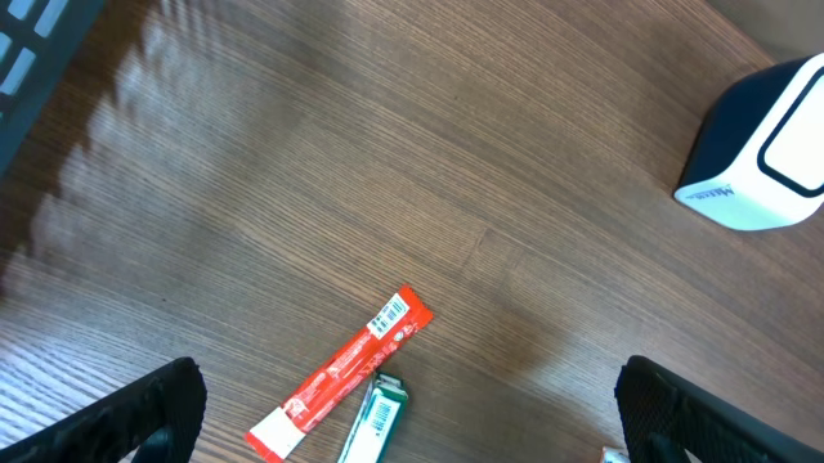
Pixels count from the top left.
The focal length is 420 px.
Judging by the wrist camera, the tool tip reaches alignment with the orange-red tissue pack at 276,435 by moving down.
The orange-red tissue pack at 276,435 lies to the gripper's left.
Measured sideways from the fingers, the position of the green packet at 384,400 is two centimetres to the left.
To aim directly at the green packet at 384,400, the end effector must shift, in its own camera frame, down.
